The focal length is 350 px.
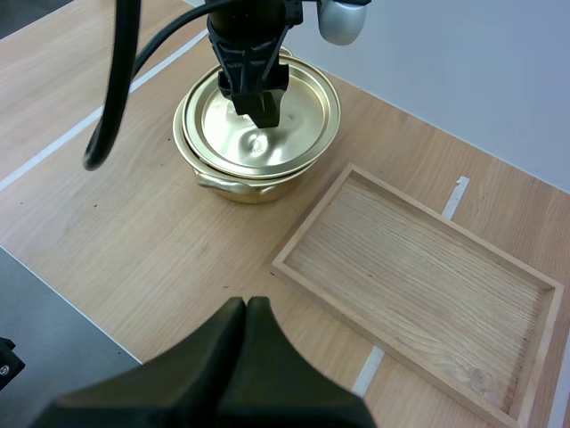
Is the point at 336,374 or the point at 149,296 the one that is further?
the point at 149,296

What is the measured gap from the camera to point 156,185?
408 mm

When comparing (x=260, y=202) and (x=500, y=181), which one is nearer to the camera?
(x=260, y=202)

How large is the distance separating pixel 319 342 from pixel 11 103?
49.2cm

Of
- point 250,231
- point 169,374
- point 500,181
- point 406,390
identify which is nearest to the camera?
point 169,374

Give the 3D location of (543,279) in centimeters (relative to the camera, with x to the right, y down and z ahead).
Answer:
(26.7, 6.6, 35.7)

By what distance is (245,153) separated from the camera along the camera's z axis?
1.138ft

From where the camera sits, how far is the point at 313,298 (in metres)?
0.346

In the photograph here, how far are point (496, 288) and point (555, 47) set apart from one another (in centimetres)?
24.9

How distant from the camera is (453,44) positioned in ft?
1.287

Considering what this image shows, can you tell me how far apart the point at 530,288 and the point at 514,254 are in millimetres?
43

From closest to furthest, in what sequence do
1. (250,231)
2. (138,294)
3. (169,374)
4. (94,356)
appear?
(169,374), (138,294), (250,231), (94,356)

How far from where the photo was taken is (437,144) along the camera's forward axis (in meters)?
0.469

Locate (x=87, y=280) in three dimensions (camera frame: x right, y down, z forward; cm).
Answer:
(-20.3, 6.5, 34.8)

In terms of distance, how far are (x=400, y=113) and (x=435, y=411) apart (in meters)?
0.371

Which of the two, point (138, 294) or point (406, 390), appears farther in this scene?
point (138, 294)

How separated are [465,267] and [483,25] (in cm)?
25.8

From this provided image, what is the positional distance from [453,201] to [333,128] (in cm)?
18.5

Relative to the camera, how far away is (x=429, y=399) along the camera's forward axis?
1.041 feet

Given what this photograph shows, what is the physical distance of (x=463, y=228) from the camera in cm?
38.1

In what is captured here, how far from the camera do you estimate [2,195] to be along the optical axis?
387 mm

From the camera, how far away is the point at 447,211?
0.417 m

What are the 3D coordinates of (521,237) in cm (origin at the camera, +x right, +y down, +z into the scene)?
(27.7, 2.5, 40.7)
